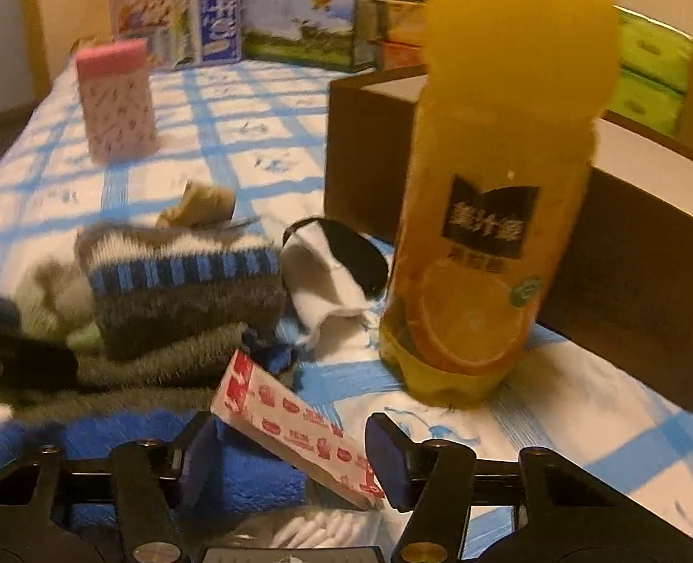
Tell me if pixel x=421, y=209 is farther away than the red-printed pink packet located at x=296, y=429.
yes
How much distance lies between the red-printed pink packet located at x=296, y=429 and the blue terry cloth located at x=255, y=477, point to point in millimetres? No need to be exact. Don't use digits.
twenty-six millimetres
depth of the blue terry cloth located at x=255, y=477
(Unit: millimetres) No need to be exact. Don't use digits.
one hundred fifty millimetres
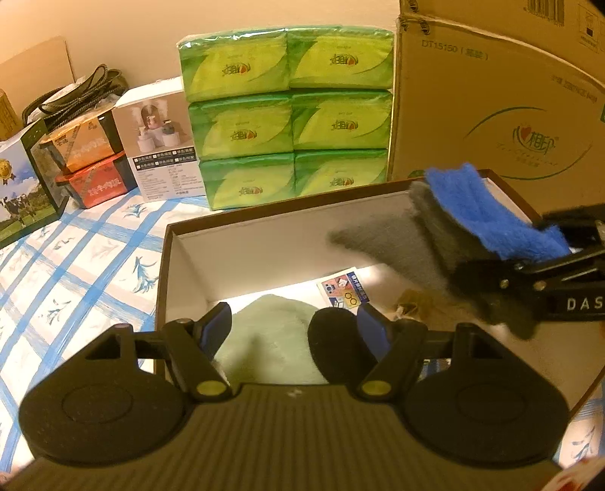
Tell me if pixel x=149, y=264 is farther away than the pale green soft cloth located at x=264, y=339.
yes
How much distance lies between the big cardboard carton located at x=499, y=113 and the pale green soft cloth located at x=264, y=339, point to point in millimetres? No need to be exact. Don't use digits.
three hundred sixty-one millimetres
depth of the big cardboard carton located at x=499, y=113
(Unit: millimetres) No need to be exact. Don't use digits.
two hundred fifty-one millimetres
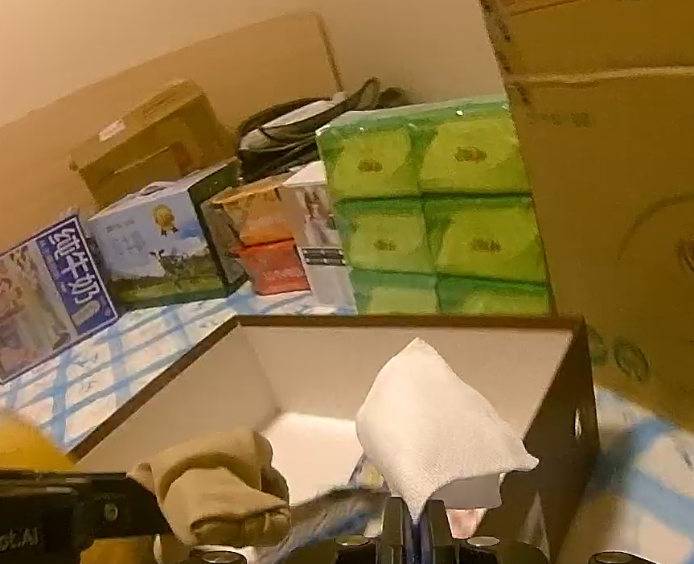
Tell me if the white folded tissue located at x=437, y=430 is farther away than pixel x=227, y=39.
no
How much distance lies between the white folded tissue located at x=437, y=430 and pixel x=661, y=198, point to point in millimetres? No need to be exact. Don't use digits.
two hundred seventy-four millimetres
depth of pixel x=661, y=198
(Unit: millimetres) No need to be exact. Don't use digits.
three hundred thirty-eight millimetres
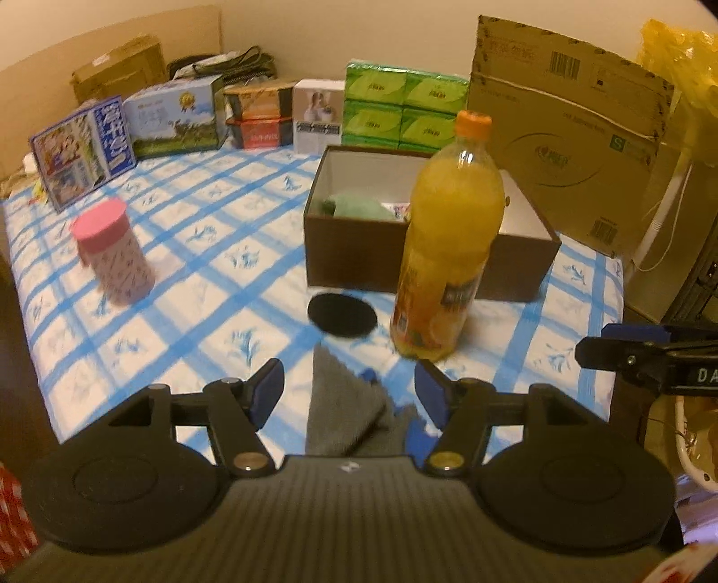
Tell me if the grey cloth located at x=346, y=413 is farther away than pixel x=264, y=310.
no
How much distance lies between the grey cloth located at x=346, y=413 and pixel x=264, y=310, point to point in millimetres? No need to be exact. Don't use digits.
one hundred ninety-seven millimetres
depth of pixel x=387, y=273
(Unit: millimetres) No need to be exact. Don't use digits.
four hundred thirty-seven millimetres
